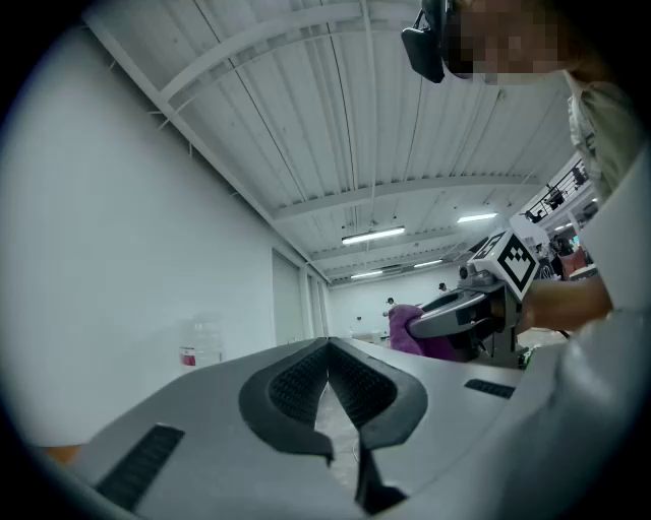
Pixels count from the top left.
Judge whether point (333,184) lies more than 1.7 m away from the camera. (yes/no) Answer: yes
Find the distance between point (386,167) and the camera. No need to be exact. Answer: around 1.9 m
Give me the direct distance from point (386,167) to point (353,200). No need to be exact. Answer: around 0.7 m
